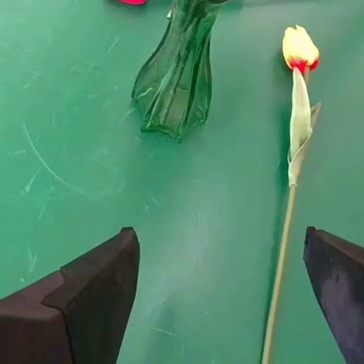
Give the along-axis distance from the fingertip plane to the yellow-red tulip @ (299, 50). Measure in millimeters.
237 mm or so.
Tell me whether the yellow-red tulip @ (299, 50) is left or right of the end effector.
Right, I think.
